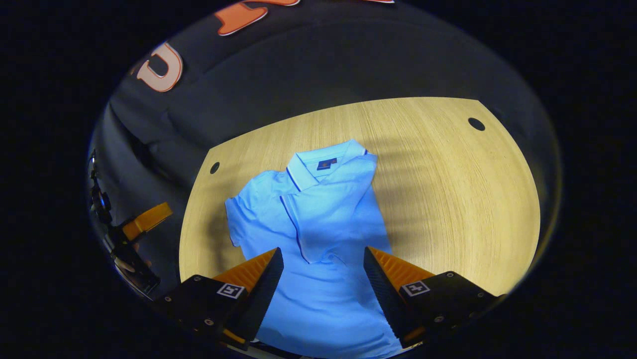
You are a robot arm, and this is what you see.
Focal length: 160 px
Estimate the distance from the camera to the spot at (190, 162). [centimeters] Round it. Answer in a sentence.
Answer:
Measured from the camera, the spot at (190, 162) is 50 centimetres away.
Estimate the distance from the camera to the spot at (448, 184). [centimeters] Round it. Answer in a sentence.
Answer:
Measured from the camera, the spot at (448, 184) is 21 centimetres away.
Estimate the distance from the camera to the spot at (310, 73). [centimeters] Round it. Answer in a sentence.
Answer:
Measured from the camera, the spot at (310, 73) is 30 centimetres away.
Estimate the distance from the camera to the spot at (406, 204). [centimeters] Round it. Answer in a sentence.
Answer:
Measured from the camera, the spot at (406, 204) is 23 centimetres away.
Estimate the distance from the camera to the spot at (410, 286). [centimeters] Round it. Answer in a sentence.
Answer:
Measured from the camera, the spot at (410, 286) is 6 centimetres away.
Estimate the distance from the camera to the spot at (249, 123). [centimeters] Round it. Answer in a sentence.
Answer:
Measured from the camera, the spot at (249, 123) is 47 centimetres away.
